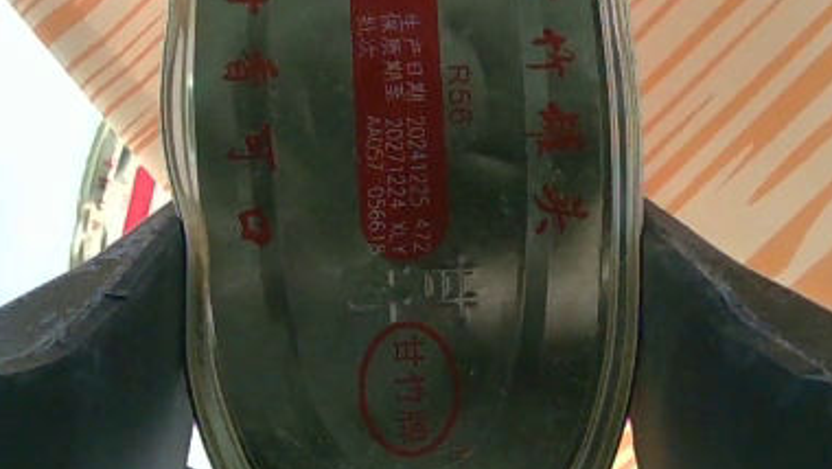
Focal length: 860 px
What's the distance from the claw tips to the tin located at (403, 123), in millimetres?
33 millimeters
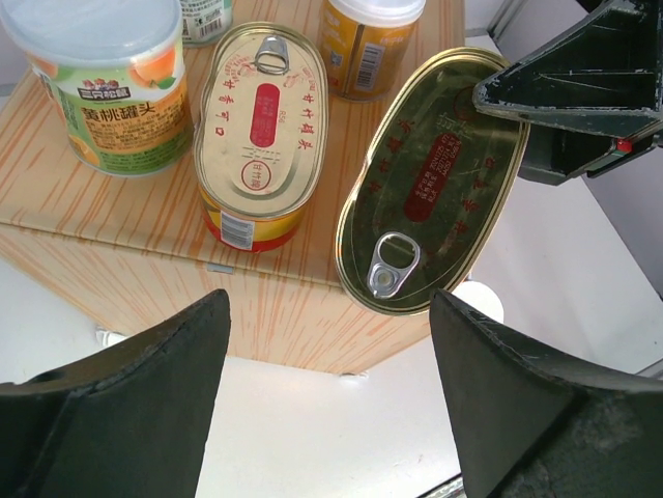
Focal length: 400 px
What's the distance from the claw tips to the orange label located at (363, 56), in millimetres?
195 millimeters
